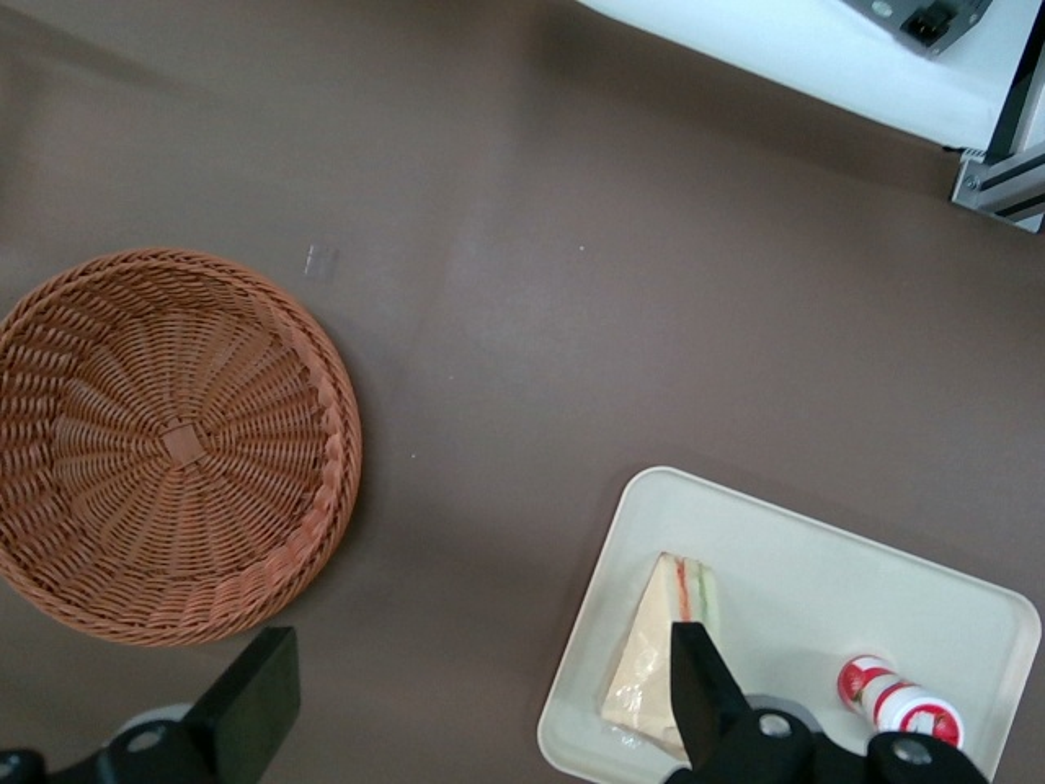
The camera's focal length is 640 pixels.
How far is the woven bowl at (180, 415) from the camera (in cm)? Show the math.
Actual size ≈ 29.1 cm
Opposite edges: (180, 250), (180, 644)
Size in pixels = 644 - 250 = 394 px
Distance = focal length × actual size / size in pixels = 640 × 29.1 / 394 = 47.3 cm
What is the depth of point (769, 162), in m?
0.54
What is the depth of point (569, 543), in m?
0.53
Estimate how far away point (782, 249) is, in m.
0.54
